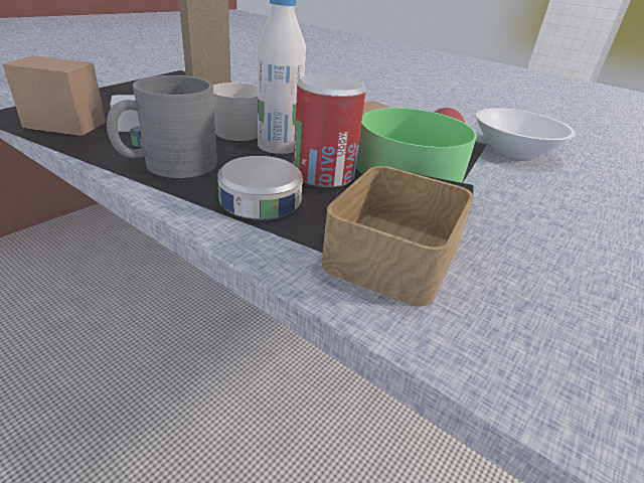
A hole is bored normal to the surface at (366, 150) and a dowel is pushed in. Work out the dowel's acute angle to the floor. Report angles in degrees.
1

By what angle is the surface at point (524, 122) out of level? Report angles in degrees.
52

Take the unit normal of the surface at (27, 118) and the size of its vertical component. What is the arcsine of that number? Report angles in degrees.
0

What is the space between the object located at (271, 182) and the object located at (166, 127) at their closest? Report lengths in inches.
1.9

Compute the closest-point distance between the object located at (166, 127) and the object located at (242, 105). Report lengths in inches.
1.9

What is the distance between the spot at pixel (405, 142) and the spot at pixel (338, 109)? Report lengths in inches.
7.8

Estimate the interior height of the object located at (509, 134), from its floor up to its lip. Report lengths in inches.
1.6

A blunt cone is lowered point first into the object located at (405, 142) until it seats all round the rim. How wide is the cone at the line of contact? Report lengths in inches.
5.3

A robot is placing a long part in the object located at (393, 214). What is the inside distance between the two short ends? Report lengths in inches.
4.4

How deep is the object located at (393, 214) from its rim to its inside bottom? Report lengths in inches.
2.0

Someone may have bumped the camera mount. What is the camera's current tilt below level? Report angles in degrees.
34

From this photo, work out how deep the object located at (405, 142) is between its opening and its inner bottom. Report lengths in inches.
2.0

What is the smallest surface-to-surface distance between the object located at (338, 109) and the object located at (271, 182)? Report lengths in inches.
0.8

